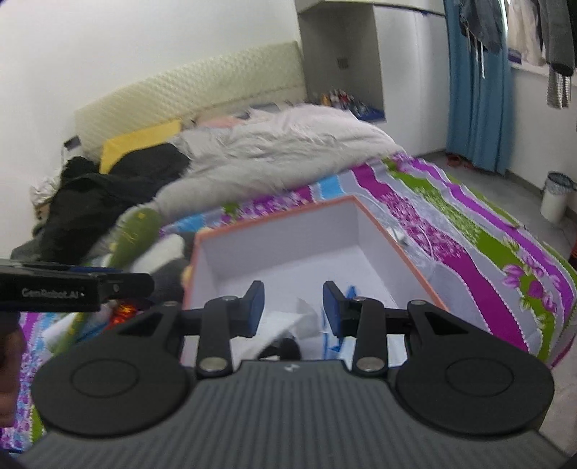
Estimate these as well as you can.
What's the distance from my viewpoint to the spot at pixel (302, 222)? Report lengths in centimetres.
~50.1 cm
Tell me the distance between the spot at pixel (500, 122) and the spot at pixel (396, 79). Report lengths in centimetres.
~87.8 cm
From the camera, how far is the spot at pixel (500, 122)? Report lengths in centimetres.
~145.8 cm
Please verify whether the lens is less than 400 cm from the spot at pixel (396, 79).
yes
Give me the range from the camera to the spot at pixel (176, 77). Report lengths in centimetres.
~158.1 cm
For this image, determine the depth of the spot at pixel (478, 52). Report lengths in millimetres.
~1139 mm
